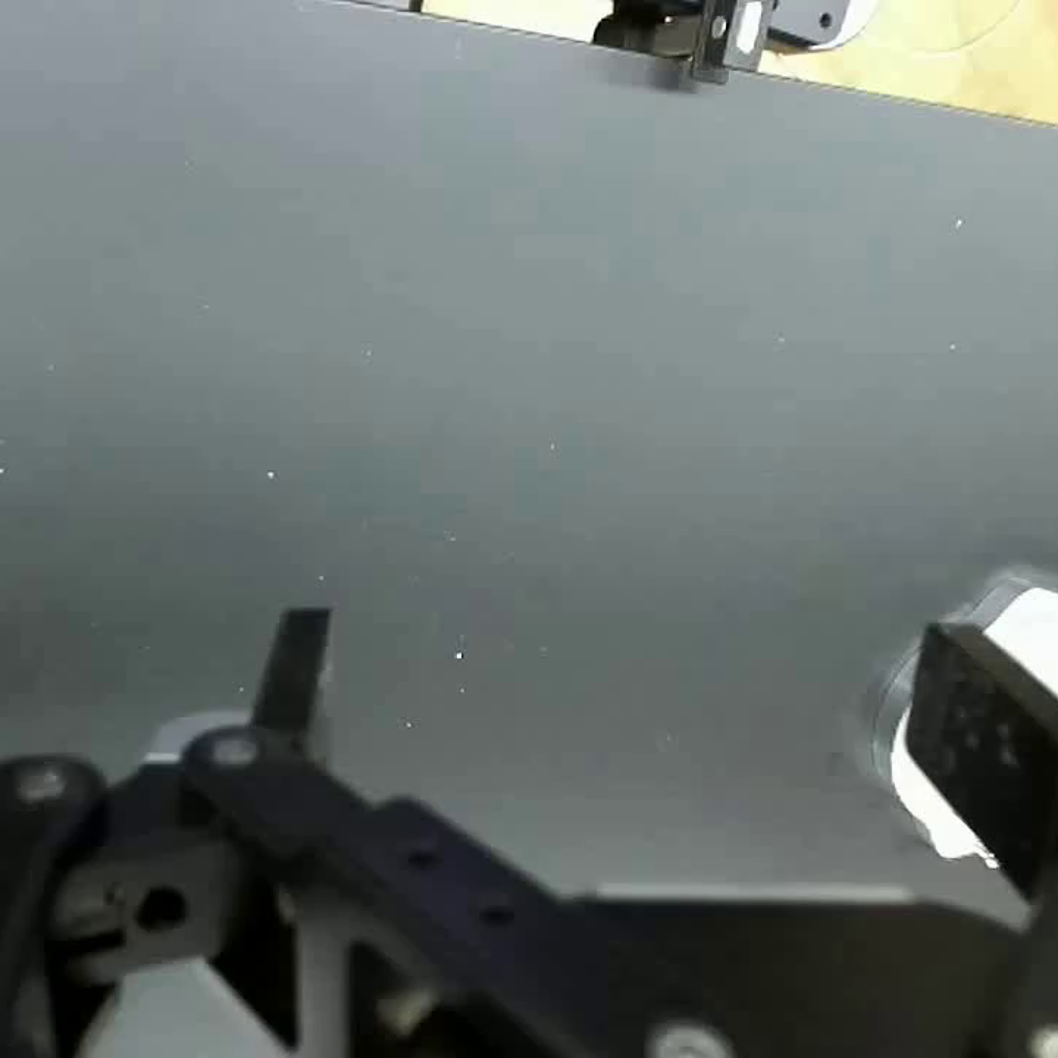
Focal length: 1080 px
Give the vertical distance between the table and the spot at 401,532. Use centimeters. Approx. 0.0 centimeters.
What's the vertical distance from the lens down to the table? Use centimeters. Approx. 49.9 centimeters.
